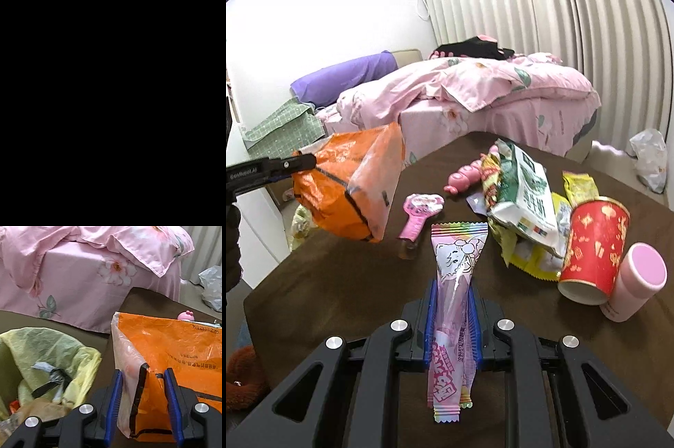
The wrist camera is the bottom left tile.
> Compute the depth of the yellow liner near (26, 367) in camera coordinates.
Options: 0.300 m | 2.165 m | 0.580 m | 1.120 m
0.300 m
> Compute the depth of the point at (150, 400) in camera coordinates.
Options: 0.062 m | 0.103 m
0.103 m
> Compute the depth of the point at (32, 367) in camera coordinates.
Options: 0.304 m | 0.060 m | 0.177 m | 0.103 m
0.304 m
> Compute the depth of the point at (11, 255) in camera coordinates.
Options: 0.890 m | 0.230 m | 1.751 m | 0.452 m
0.452 m
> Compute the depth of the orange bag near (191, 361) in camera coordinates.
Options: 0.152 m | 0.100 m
0.152 m
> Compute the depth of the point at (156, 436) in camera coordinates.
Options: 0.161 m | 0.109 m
0.109 m
